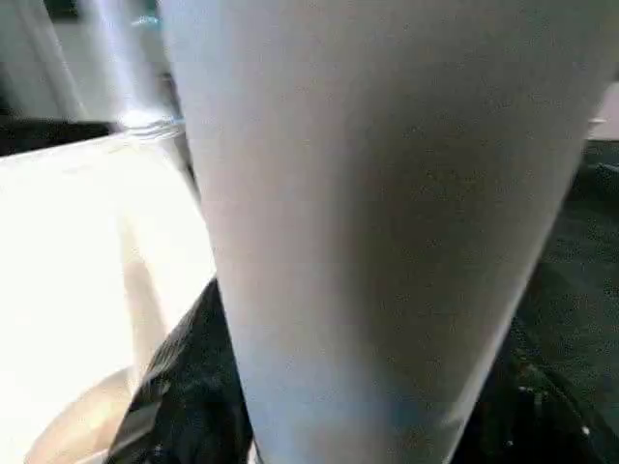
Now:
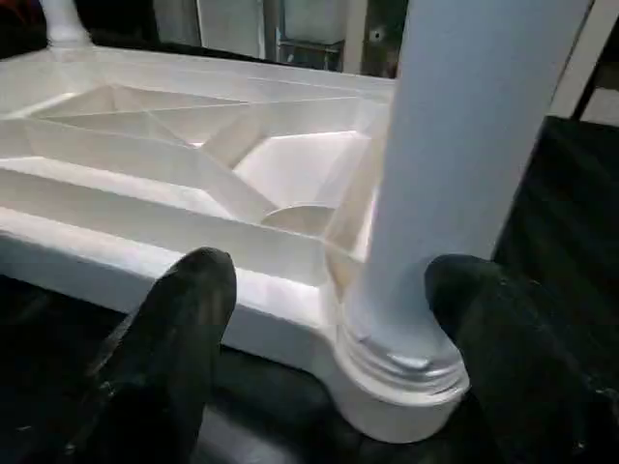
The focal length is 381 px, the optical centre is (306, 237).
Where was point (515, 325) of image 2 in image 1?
on the gripper
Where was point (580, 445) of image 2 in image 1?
on the gripper
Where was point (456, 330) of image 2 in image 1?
on the gripper
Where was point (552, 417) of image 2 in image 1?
on the gripper
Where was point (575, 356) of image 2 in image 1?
on the gripper
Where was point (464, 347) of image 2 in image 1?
on the gripper
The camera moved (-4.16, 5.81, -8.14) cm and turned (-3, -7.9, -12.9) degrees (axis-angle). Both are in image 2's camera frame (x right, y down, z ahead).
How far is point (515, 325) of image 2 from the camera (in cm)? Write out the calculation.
Match in image 1: it moves with the camera, so can't triangulate
Depth by eye ≈ 7.1 cm
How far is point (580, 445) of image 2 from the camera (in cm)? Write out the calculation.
Match in image 1: it moves with the camera, so can't triangulate
Depth by eye ≈ 5.5 cm
